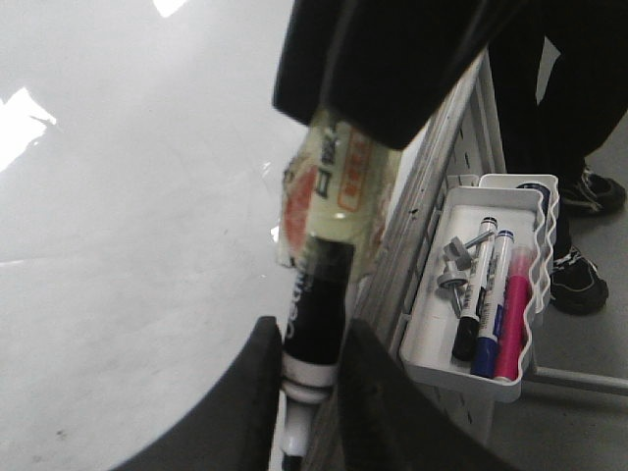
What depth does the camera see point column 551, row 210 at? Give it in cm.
52 centimetres.
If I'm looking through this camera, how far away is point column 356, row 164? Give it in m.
0.10 metres.
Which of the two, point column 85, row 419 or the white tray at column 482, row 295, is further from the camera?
The white tray at column 482, row 295.
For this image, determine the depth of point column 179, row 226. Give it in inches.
8 inches.
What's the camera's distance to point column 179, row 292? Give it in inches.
8 inches.
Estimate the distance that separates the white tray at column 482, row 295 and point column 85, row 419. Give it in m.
0.32 metres.
